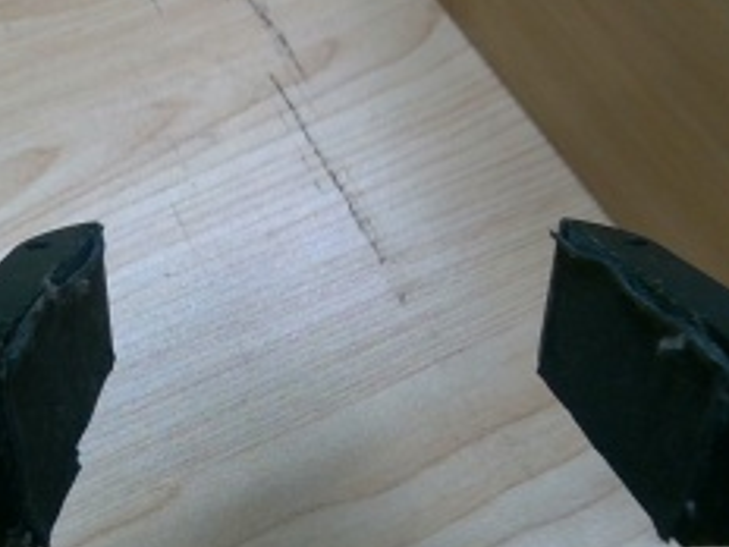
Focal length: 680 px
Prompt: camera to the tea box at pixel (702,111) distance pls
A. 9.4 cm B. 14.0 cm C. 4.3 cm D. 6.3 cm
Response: B

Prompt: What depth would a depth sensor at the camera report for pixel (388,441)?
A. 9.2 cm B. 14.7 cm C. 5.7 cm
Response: B

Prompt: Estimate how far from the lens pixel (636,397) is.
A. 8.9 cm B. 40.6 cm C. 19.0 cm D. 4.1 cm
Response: A

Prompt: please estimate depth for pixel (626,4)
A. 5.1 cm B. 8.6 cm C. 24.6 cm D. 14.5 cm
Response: D

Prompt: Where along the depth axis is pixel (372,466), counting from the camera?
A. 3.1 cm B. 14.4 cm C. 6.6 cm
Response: B

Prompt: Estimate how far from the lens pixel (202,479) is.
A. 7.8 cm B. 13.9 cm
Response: B

